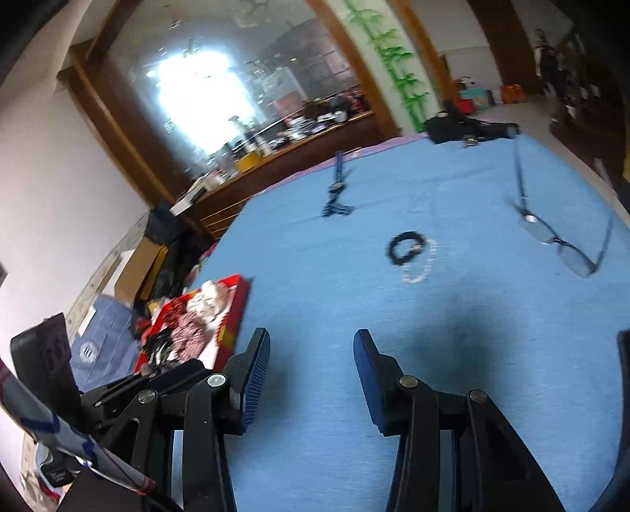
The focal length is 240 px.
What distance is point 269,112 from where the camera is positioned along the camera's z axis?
35.34 inches

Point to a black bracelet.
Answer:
(406, 246)

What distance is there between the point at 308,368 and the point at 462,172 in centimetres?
42.2

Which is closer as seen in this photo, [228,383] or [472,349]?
[228,383]

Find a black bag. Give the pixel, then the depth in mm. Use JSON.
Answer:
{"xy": [465, 128], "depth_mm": 418}

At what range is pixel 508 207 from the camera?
25.1 centimetres

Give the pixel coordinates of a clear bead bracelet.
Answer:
[421,266]

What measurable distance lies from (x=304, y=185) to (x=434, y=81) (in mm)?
602

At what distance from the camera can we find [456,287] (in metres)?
0.230

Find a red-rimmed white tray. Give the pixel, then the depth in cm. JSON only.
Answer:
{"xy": [236, 311], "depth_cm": 38.3}

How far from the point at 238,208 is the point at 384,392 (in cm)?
117.2

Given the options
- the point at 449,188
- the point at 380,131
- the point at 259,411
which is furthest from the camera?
the point at 380,131

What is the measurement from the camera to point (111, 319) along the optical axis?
102.9 cm

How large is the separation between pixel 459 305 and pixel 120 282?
4.262ft

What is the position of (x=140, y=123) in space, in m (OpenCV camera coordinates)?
(-1.060, -0.927, 1.013)

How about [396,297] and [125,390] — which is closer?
[125,390]

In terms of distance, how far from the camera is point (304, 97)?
80.5 cm

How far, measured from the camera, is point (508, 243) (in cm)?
22.1

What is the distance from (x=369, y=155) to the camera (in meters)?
0.612

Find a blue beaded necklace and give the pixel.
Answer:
(335, 189)

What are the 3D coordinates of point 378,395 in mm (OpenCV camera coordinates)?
(24, 43, 74)

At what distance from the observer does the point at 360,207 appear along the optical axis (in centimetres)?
44.1
